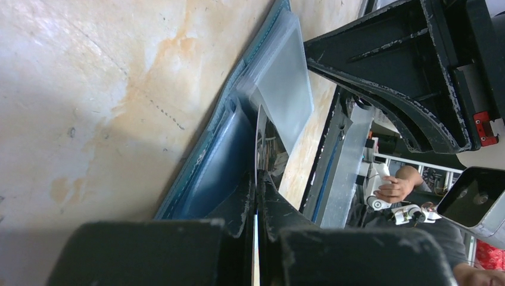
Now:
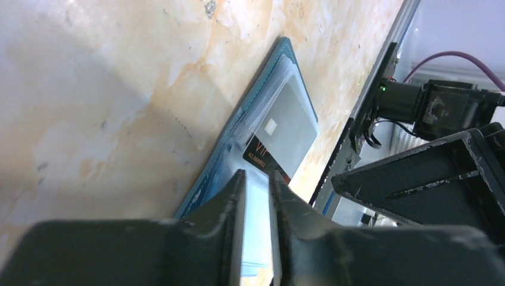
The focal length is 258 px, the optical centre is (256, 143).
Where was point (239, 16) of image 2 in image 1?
out of view
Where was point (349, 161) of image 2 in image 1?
[342, 126]
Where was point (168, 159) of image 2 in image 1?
[161, 160]
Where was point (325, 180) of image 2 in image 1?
[322, 149]
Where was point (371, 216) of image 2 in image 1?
[365, 177]
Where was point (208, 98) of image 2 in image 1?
[195, 79]
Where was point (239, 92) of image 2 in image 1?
[228, 68]
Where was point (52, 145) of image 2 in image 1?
[4, 171]
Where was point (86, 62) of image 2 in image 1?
[25, 50]
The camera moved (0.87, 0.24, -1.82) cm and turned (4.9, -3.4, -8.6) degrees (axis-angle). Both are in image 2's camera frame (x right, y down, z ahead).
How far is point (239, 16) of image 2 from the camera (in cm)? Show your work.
In image 1: out of view, so can't triangulate
Estimated depth ≈ 13.1 cm
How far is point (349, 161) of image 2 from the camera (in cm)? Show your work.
In image 1: (342, 126)
Lens distortion: small
Corrected for the turn = (342, 126) rotated by (-4.9, 3.4, 8.6) degrees = (359, 162)
Shift in x = 359 - 349 = 10 px
Pixels from centre = 359 - 256 = 103 px
Depth = (focal length * move right - pixels from centre * move ahead) / shift = (258 * 0.87 - 103 * (-1.82)) / 10 = (224.46 - (-187.46)) / 10 = 411.92 / 10 = 41.2 cm
